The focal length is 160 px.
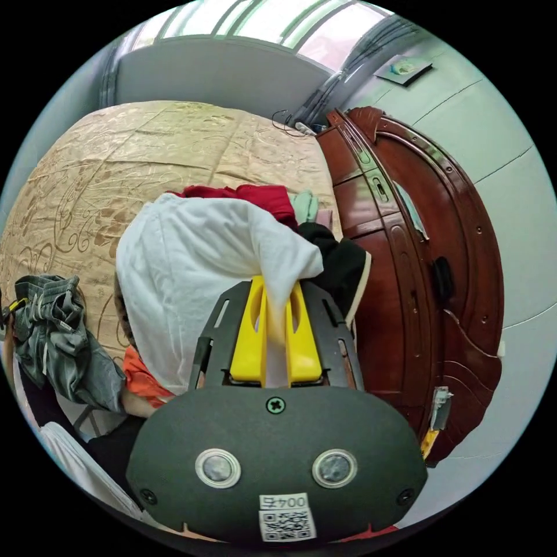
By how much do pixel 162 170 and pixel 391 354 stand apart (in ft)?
3.949

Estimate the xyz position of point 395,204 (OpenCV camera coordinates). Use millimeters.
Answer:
(526, -355, 577)

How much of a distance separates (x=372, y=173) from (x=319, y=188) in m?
0.323

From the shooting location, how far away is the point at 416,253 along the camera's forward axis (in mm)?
481

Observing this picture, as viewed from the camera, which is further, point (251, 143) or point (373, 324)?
point (251, 143)

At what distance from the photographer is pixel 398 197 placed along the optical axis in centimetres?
56.5

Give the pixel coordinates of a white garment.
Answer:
[192, 272]

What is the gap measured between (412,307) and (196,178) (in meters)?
1.001

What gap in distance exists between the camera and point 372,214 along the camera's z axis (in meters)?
0.677

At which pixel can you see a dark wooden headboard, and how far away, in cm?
(418,243), 48.0 cm

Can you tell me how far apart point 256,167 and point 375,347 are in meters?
1.012

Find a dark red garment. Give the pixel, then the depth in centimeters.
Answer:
[249,194], 46.0 centimeters

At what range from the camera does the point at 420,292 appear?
447mm

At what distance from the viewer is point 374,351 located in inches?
20.65

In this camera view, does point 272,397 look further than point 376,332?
No

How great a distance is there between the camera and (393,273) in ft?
1.773

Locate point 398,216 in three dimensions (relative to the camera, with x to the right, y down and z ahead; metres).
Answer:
(0.510, -0.285, 0.558)

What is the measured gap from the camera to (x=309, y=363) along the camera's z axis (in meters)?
0.065

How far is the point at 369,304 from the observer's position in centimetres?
58.6
